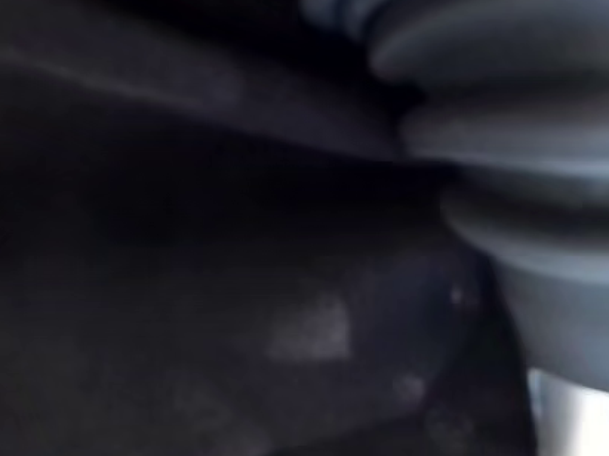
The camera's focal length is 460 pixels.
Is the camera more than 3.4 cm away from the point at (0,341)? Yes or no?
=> Yes.
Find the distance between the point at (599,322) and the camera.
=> Around 6.2 cm.
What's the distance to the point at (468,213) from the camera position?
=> Around 7.1 cm.
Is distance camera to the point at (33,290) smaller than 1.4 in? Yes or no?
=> No.
